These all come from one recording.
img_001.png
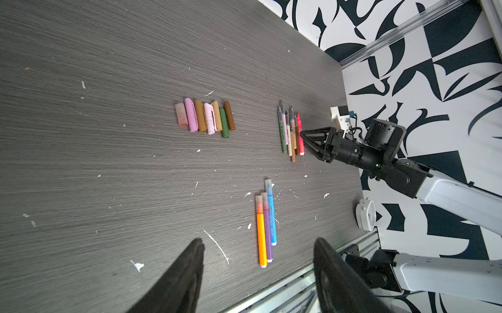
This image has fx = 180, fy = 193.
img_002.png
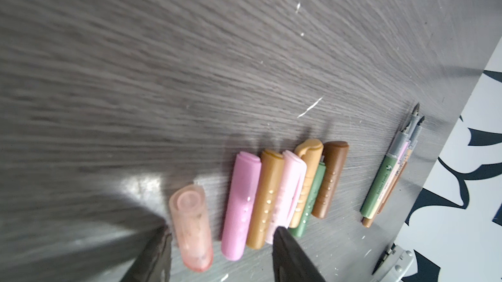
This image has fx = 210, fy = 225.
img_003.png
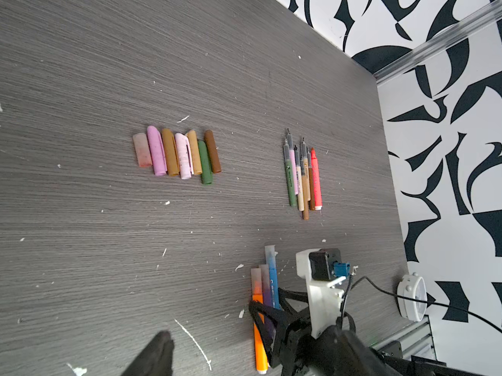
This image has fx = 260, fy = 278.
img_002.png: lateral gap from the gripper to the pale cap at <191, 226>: 1.1 cm to the left.
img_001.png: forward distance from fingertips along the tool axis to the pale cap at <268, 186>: 26.8 cm.
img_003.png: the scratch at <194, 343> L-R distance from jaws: 6.9 cm to the left.
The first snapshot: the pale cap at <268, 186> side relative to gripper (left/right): Right.
